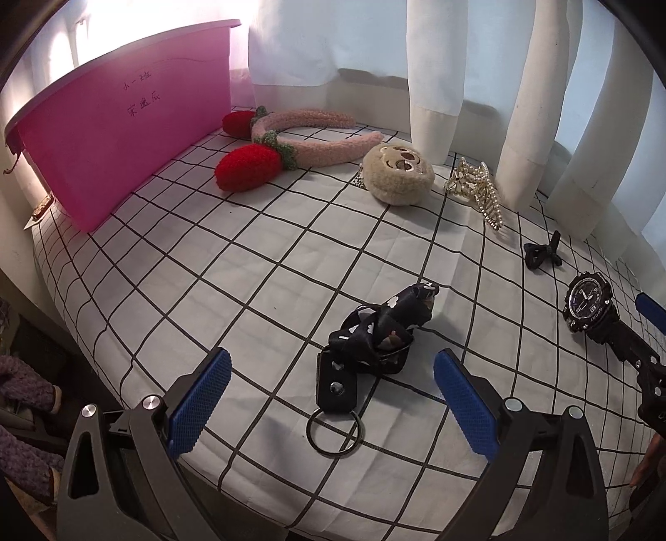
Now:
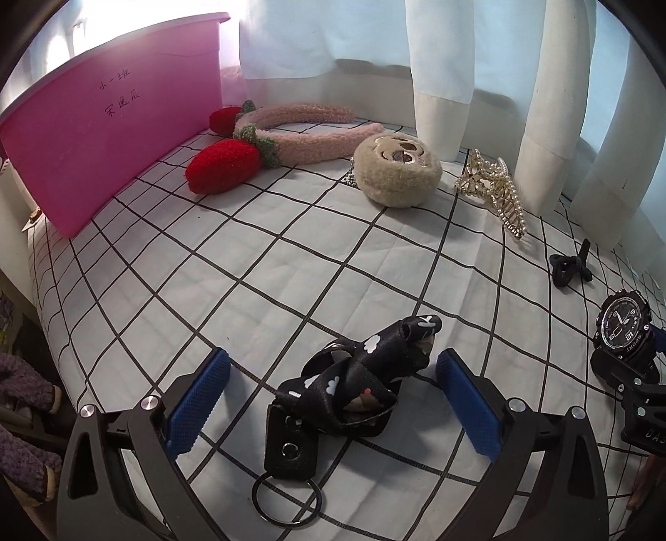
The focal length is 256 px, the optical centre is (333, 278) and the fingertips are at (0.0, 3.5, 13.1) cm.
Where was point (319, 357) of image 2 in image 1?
[352, 316]
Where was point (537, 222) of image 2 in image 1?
[514, 217]
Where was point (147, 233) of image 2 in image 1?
[179, 226]
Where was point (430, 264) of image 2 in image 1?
[426, 250]
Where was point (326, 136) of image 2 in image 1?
[337, 143]
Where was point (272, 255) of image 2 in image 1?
[303, 244]
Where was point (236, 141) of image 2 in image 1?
[259, 145]
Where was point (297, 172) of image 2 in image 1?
[312, 174]
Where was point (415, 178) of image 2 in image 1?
[414, 183]
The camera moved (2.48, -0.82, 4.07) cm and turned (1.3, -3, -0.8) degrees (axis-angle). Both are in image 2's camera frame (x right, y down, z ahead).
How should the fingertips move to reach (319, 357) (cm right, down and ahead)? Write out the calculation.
In image 1: (352, 316)
Lens distortion: small
Corrected for the turn = (352, 316) rotated by (-1.3, 3, 0.8) degrees = (365, 323)
Shift in x = 365 - 319 = 46 px
Pixels from centre = 365 - 333 = 32 px
Depth = (focal length * move right - pixels from centre * move ahead) / shift = (256 * 2.48 - 32 * 4.07) / 46 = (634.88 - 130.24) / 46 = 504.64 / 46 = 11.0 cm
Right of the camera ≈ -0.6 cm
Down from the camera ≈ 3.6 cm
From the fingertips = (right, down, depth) - fingertips = (-0.6, 3.6, 11.0) - (0.0, 3.5, 13.1) = (-0.6, 0.1, -2.1) cm
Between the fingers? yes
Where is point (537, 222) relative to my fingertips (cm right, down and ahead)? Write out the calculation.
In image 1: (514, 217)
Lens distortion: too large to triangulate
Depth by eye ≈ 18.3 cm
Right of the camera ≈ 19.5 cm
Down from the camera ≈ -5.3 cm
From the fingertips = (right, down, depth) - fingertips = (19.5, -5.3, 18.3) - (0.0, 3.5, 13.1) = (19.5, -8.8, 5.2) cm
Between the fingers? no
